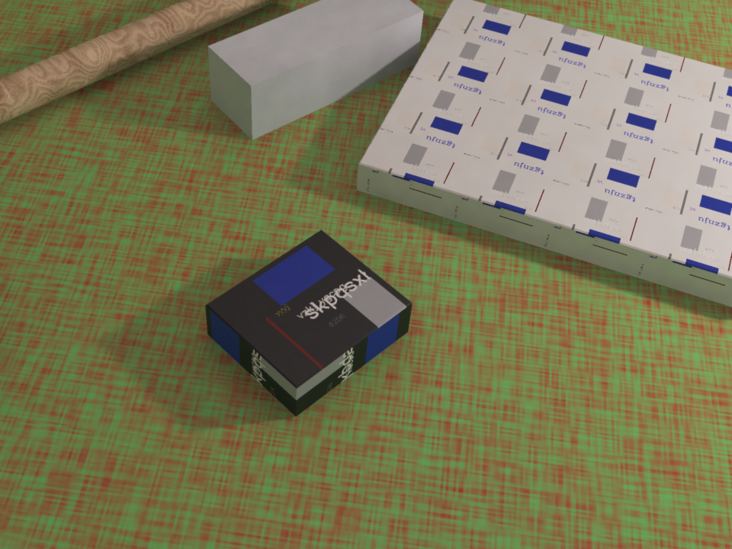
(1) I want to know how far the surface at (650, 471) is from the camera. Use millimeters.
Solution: Depth: 527 millimetres.
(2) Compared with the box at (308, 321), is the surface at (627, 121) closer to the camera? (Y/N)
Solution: N.
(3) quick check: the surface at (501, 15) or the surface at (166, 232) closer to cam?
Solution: The surface at (166, 232) is closer to the camera.
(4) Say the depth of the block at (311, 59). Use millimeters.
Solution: The block at (311, 59) sits about 655 millimetres away.
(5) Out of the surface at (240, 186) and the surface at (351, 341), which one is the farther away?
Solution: The surface at (240, 186) is deeper.
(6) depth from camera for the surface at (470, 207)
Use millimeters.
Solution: 618 millimetres, roughly.
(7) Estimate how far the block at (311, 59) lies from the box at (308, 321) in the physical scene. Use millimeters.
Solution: Straight line: 192 millimetres.
